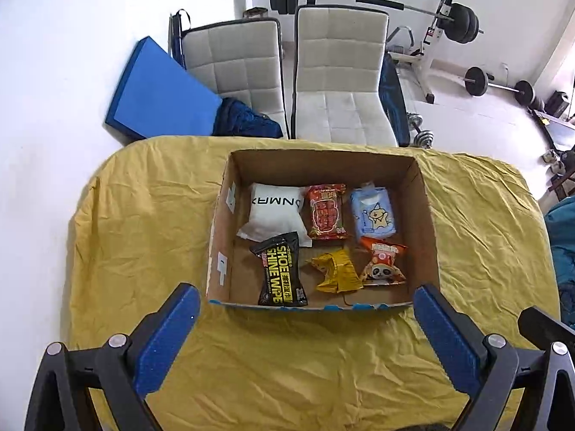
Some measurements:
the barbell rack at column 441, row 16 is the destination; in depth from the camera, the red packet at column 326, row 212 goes farther
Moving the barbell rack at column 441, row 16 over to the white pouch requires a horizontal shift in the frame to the left.
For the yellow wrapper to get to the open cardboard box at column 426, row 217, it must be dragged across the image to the right.
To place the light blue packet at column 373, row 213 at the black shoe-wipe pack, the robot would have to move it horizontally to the left in the image.
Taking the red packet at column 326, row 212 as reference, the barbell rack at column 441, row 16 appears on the right side in the photo.
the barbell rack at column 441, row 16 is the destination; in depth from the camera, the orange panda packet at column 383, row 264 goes farther
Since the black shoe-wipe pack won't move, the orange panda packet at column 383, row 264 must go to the left in the image to meet it.
